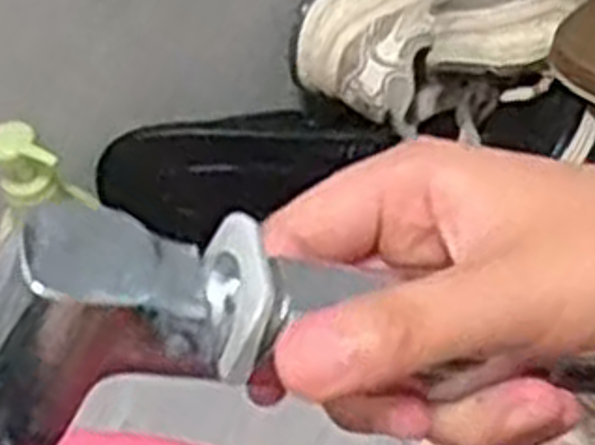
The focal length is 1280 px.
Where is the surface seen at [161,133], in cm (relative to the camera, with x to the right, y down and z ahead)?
(-9.3, -6.2, 88.7)

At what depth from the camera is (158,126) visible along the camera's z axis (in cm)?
88.8

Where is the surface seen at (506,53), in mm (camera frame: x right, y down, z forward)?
(129, -105, 780)

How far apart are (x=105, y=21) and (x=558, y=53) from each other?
0.951 feet

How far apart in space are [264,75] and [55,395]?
0.661 m

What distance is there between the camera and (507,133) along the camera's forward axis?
2.693 ft

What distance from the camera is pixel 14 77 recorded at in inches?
32.08

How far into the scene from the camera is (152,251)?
0.273 m

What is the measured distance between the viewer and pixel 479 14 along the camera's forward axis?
799 mm

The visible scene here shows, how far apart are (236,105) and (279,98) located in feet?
0.106

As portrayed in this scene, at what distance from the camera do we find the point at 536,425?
29.4cm

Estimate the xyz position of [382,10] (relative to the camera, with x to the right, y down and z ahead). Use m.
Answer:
(0.060, -0.150, 0.895)

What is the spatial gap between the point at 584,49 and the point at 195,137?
28.3 centimetres

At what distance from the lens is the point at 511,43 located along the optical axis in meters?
0.782

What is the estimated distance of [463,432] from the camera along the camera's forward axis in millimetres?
299

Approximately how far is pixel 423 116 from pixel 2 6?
1.000 feet

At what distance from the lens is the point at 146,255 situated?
0.889 feet

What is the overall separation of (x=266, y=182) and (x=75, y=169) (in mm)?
130
